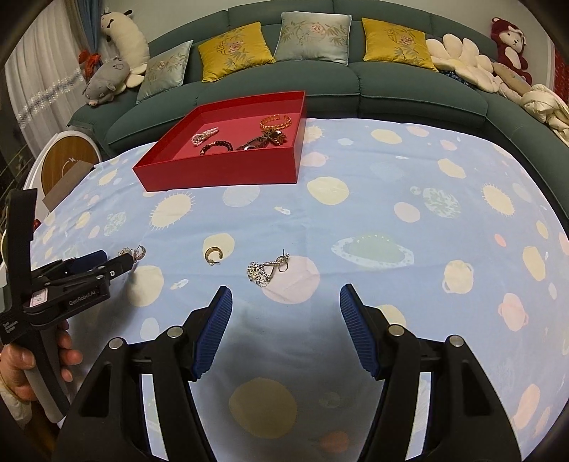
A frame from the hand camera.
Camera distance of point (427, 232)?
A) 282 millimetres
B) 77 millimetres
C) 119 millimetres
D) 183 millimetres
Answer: D)
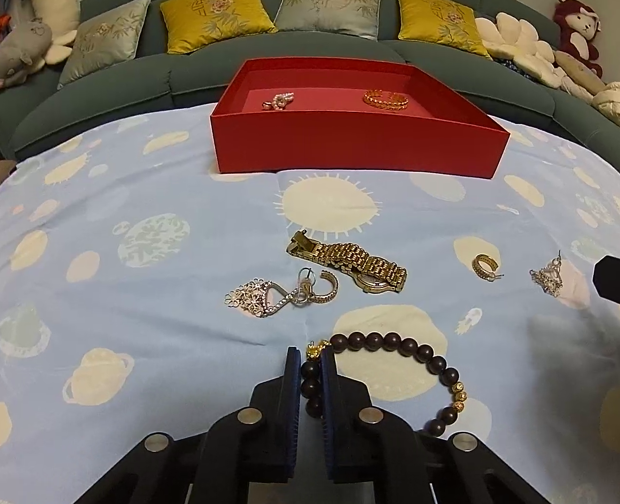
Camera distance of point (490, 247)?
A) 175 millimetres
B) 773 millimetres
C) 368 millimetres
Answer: A)
